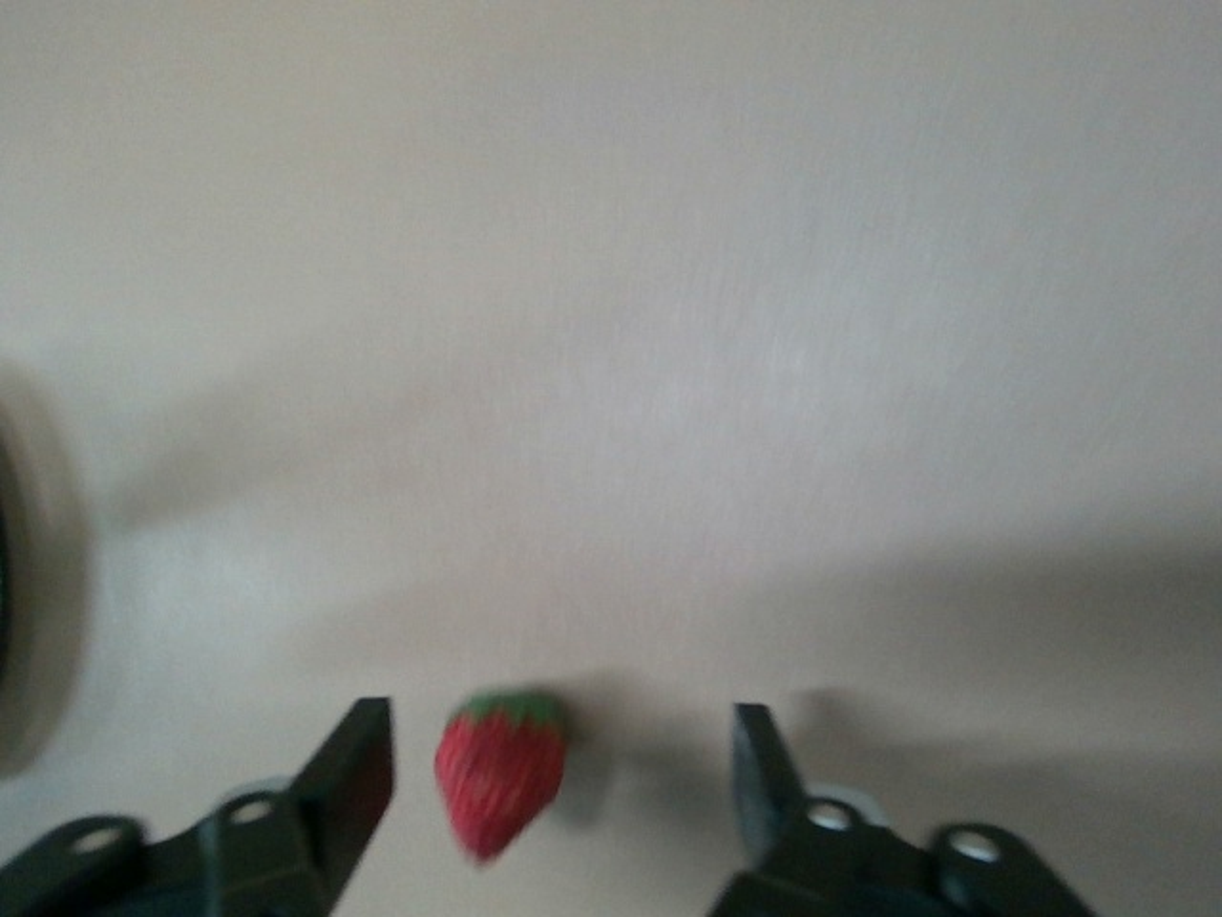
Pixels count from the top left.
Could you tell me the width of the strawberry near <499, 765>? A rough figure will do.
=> ~4 centimetres
